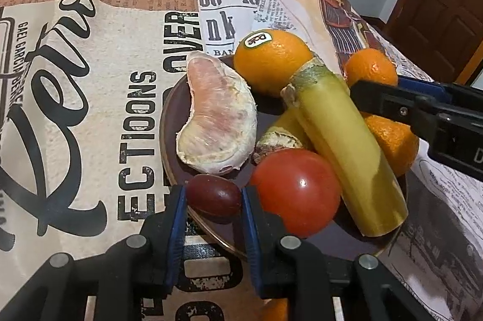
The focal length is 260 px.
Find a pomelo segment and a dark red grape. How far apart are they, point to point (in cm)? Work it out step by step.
Pomelo segment: pixel (216, 119), depth ≈ 15.9 cm
Dark red grape: pixel (212, 193), depth ≈ 11.6 cm
Difference across the image ≈ 3.5 cm
Depth difference = 15.9 − 11.6 = 4.3 cm
Distance = √(difference across the image² + depth difference²) = √(3.5² + 4.3²) = 5.5 cm
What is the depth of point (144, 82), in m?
0.212
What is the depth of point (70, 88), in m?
0.192
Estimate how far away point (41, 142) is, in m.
0.155
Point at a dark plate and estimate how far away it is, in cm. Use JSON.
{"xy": [169, 125], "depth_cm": 15.6}
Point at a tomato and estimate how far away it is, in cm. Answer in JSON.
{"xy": [296, 190], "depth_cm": 11.5}
